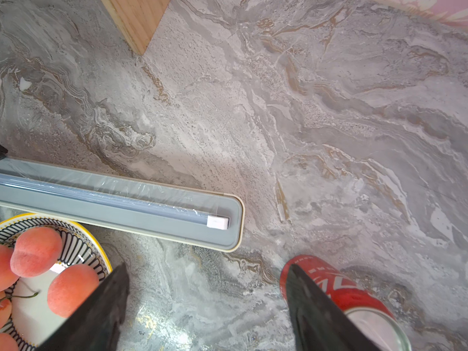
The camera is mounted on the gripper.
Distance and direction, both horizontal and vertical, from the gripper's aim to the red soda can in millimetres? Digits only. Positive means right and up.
(113, -72)
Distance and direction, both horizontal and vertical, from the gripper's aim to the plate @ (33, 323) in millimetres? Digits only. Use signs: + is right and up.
(-211, -204)
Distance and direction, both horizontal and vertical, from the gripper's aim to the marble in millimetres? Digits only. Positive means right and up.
(139, 16)
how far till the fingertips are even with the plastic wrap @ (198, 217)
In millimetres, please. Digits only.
107
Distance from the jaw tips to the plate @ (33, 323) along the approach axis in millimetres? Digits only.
86
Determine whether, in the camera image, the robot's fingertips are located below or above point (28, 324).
above
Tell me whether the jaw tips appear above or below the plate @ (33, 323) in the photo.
above
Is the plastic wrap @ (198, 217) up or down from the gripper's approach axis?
down
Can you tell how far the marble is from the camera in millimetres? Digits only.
296
